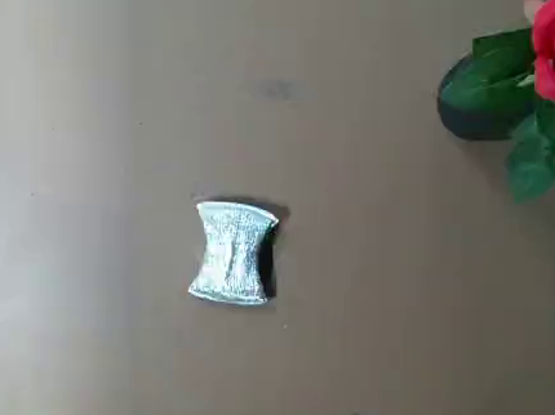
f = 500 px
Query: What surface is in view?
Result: It is a plain, smooth, brownish-grey surface.
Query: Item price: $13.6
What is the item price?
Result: $13.6
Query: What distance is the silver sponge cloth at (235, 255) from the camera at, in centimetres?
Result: approximately 58.4 centimeters
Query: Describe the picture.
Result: A shiny silver object with a pinched middle lies on a plain surface, with green leaves and part of a red flower at the upper right.
